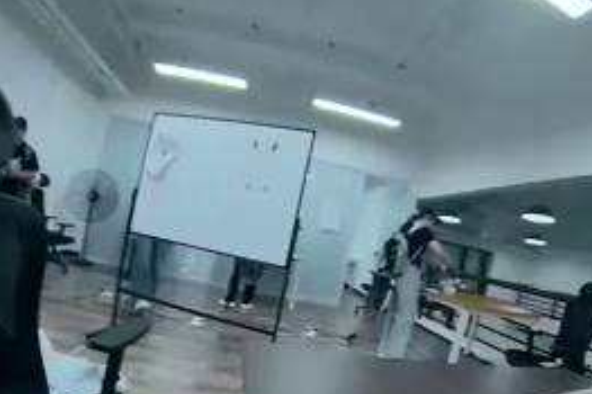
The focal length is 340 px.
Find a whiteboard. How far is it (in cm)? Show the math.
Location: (219, 185)
Edge pixels: (206, 247), (235, 122)
Span in pixels = √((235 - 206)² + (247 - 122)²) = 128 px
Physical span ≈ 85.4 cm
Distance from the camera = focal length · physical span / span in pixels = 340 · 85.4 / 128 = 226.8 cm
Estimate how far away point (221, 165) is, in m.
2.185
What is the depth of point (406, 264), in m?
3.071
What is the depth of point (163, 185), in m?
2.260
